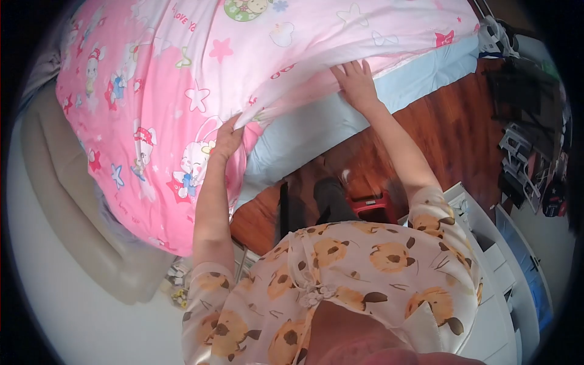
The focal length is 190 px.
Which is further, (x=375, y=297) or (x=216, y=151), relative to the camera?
(x=216, y=151)

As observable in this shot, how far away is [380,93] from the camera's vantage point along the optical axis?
48.6cm

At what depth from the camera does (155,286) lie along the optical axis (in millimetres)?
930

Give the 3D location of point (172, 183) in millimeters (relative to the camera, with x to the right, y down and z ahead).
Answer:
(-474, -23, 617)

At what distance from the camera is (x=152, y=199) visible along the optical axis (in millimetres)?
631

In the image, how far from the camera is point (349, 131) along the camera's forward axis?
0.623 metres

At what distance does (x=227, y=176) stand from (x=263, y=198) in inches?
30.65

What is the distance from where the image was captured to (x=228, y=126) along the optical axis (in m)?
0.433

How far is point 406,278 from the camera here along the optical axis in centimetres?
19.1

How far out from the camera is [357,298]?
0.622ft

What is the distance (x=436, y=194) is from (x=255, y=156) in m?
0.523

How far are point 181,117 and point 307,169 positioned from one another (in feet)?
2.472

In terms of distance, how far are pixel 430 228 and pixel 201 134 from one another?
617mm

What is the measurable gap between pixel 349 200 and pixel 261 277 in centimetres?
98.8

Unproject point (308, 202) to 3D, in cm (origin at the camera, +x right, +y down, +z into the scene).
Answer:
(8.6, 7.5, 114.5)

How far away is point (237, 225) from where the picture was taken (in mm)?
1395

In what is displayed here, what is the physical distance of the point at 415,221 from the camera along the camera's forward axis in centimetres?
26.7

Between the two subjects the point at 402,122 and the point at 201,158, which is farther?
the point at 402,122

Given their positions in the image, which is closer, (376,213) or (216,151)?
(216,151)

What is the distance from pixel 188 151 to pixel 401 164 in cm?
61.8

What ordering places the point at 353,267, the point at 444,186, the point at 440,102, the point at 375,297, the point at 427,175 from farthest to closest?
1. the point at 444,186
2. the point at 440,102
3. the point at 427,175
4. the point at 353,267
5. the point at 375,297

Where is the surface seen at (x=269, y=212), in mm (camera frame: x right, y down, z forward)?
(-179, 157, 1311)

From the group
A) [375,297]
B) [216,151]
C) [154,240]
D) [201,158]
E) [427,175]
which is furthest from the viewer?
[154,240]
